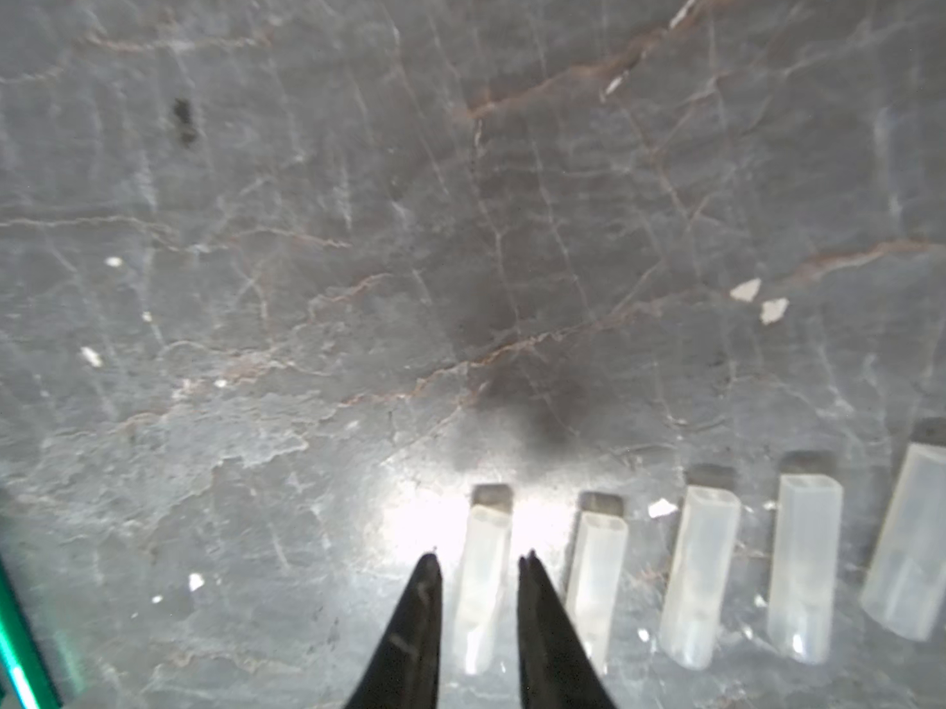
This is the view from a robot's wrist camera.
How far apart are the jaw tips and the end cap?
0.029 meters
